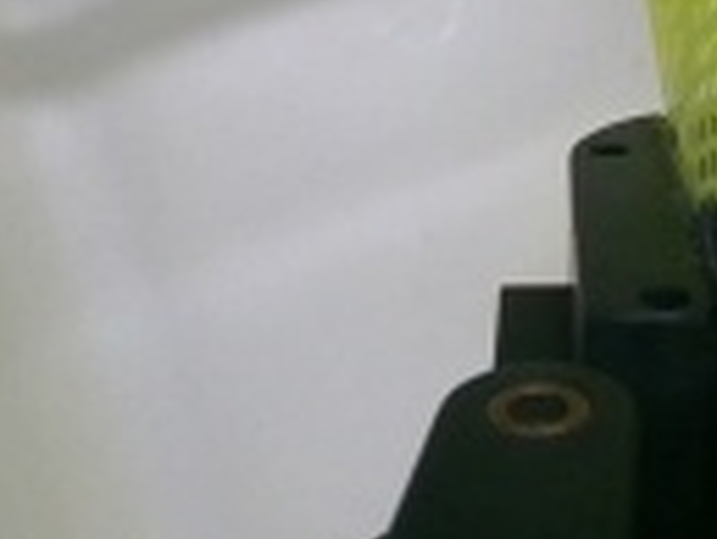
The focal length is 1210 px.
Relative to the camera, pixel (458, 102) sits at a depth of 232 millimeters.
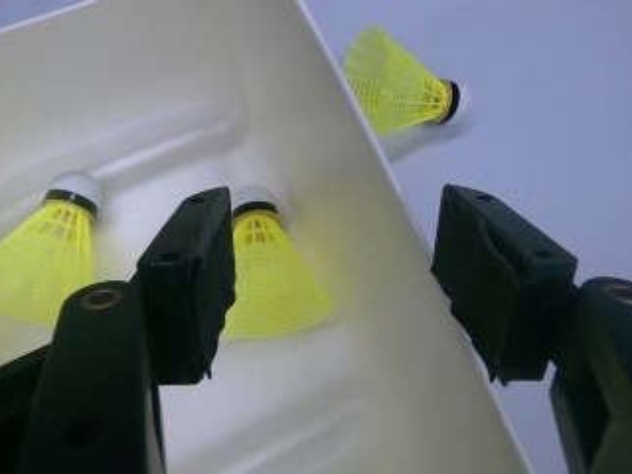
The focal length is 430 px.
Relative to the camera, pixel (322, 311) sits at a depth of 214 millimeters.
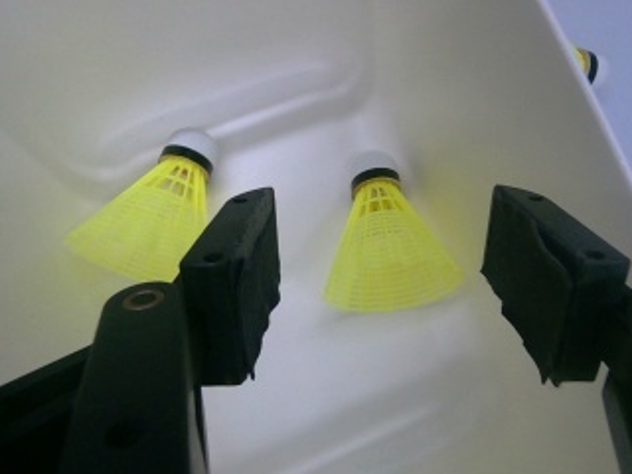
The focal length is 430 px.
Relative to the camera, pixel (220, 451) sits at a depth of 220 millimeters.
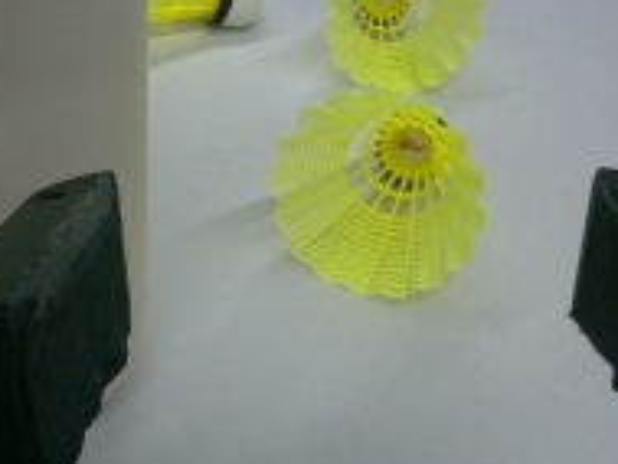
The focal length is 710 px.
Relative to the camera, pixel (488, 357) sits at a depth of 218 millimeters.
